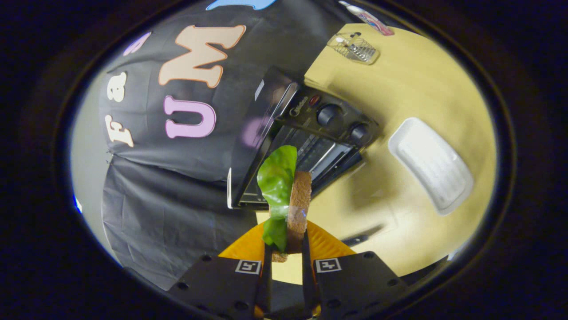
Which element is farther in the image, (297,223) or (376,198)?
(376,198)

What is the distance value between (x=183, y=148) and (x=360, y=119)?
919mm

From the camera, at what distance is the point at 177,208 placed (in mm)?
811

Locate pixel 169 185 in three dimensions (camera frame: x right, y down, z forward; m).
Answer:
(-0.901, 0.172, 0.831)

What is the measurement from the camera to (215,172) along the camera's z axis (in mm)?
954

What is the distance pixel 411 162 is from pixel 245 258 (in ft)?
0.932

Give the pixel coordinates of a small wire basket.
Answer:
(355,46)

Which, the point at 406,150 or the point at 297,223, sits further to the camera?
the point at 406,150

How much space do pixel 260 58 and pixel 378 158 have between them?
1.942 ft

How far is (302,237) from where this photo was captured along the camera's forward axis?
102mm

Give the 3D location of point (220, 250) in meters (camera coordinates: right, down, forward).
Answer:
(-0.508, 0.725, 0.833)

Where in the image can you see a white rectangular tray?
(430,164)

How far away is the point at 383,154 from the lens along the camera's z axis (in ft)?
0.800

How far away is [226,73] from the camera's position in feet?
1.450

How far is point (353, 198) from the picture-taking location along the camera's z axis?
282mm

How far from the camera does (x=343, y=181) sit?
317 millimetres

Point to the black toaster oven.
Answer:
(306, 134)

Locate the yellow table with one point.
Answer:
(412, 89)

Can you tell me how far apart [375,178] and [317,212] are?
0.602ft

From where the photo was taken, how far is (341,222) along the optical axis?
0.291m

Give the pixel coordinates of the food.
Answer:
(288, 200)

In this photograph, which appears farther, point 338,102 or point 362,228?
point 362,228
